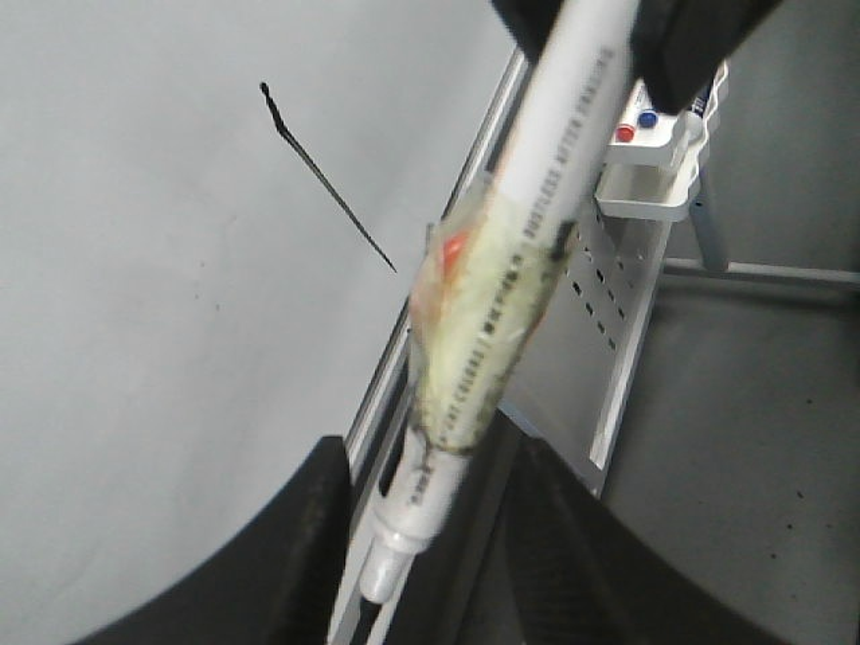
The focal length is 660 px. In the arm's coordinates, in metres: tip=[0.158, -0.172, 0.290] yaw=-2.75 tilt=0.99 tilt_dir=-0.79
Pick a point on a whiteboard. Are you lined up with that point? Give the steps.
Whiteboard: at (198, 312)
Spot straight below the gripper: (428, 484)
Offset right in the picture ≈ -0.147 m
Offset up in the picture ≈ 0.103 m
Picture right, in the arm's axes = (cos(yaw), sin(yaw)) = (cos(-2.75), sin(-2.75)) = (-0.924, -0.382)
Picture up, in the arm's axes = (-sin(yaw), cos(yaw)) = (0.382, -0.924)
Move = offset right × picture right + offset up × picture up = -0.147 × (-0.924, -0.382) + 0.103 × (0.382, -0.924) = (0.175, -0.039) m
Goal = tip + move = (0.158, -0.172) + (0.175, -0.039) = (0.333, -0.211) m
Length of the move = √(0.175² + (-0.039)²) = 0.179 m
Lined up (within 0.02 m)? 0.179 ≥ 0.02, so no
